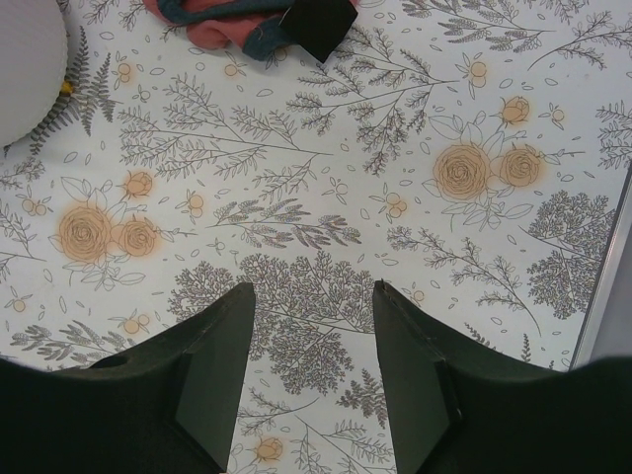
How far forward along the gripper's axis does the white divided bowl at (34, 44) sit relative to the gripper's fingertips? The white divided bowl at (34, 44) is 6.1 in ahead.
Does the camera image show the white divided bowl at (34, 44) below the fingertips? No.
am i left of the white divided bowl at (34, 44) No.
